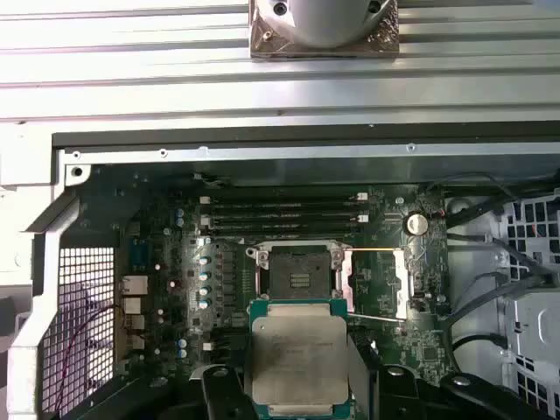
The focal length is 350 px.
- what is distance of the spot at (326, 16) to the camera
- In this image, the depth of the spot at (326, 16) is roughly 32.5 centimeters.
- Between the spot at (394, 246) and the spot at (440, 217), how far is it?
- The 3D distance between the spot at (440, 217) and the spot at (394, 246) comes to 5.3 centimeters.
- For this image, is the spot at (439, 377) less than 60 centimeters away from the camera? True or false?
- true
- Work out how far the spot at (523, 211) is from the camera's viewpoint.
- The spot at (523, 211) is at a depth of 31.5 centimeters.
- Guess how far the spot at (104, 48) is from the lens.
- The spot at (104, 48) has a depth from the camera of 38.5 centimeters.
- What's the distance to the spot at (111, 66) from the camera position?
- The camera depth at the spot at (111, 66) is 38.3 centimeters.
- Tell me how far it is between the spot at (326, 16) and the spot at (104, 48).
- Straight-line distance, the spot at (326, 16) to the spot at (104, 48): 24.8 centimeters.
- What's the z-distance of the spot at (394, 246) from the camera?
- Seen from the camera, the spot at (394, 246) lies at a depth of 33.5 centimeters.
